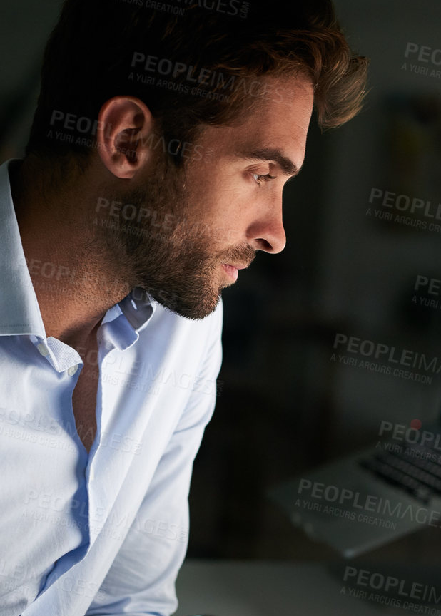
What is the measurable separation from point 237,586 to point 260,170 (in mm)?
591

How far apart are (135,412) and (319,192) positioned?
208 cm

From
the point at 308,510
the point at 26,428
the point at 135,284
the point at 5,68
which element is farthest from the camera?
the point at 5,68

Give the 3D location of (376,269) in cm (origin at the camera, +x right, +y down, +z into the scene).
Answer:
(54, -13, 314)

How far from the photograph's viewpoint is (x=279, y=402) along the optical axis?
3.19 meters

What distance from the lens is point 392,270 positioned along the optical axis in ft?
10.3

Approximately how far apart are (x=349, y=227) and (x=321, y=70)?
77.9 inches

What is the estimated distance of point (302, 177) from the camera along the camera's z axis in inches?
122

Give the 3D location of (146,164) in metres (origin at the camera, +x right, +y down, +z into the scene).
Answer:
(-0.09, -0.18, 1.15)

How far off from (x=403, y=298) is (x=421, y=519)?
1.80 m

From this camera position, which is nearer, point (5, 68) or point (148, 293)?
point (148, 293)

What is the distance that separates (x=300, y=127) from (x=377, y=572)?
672 mm

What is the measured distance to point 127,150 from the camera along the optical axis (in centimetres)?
116

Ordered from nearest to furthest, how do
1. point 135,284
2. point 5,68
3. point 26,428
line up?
point 26,428 < point 135,284 < point 5,68

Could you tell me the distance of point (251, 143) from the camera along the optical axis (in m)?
1.14

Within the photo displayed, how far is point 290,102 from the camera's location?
3.78 feet

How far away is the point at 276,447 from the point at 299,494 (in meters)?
1.59

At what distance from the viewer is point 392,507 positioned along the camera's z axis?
1487 mm

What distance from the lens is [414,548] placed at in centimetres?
318

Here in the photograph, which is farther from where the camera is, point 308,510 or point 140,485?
point 308,510

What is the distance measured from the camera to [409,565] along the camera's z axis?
140 centimetres

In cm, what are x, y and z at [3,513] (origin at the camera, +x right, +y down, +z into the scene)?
(-24, 22, 98)

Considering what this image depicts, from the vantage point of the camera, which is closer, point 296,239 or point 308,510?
point 308,510
